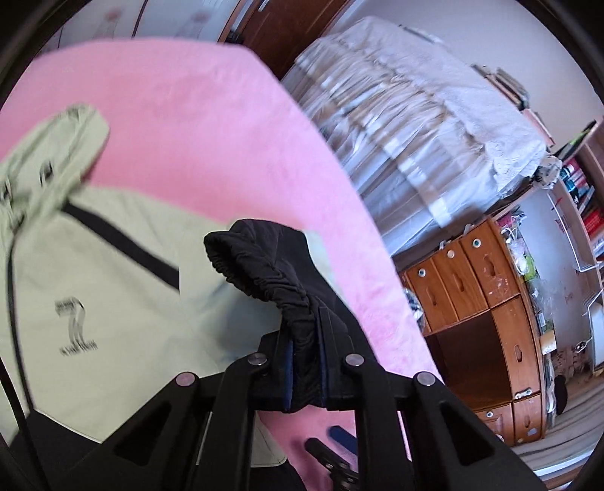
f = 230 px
<question>For this image, determine the depth of the spot at (117, 366). In cm, please.</question>
<answer>About 15.0 centimetres from the camera.</answer>
<question>If I'm looking through this camera, how far away is the spot at (342, 220) in cm?</question>
<answer>I'd estimate 42.2 centimetres.</answer>
<question>hey which is further back, the spot at (196, 271) or the spot at (443, 116)</question>
<answer>The spot at (443, 116) is more distant.</answer>
<question>Say the depth of the spot at (290, 61). In cm, please.</question>
<answer>It's 183.8 centimetres away.</answer>
<question>Tell me the distance from the viewpoint to the spot at (238, 130). In cm, please.</question>
<answer>40.8 centimetres, roughly.</answer>
